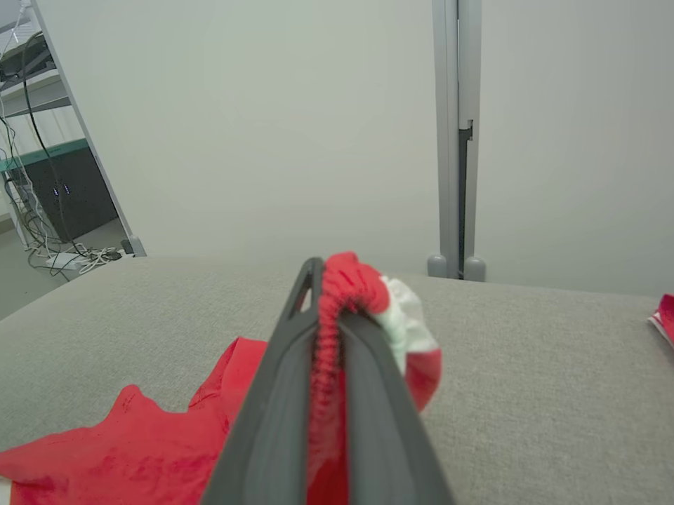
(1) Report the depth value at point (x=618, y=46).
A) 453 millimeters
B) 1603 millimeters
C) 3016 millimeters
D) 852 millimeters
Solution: A
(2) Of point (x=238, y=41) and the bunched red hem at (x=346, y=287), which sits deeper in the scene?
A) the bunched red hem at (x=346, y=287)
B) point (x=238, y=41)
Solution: B
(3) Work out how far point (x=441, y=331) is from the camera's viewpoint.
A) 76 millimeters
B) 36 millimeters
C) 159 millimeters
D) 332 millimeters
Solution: D
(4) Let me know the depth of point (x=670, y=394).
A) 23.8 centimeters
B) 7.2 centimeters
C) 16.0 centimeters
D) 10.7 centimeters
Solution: A
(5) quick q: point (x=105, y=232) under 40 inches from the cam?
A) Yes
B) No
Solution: B
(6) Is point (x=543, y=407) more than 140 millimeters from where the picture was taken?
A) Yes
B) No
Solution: A
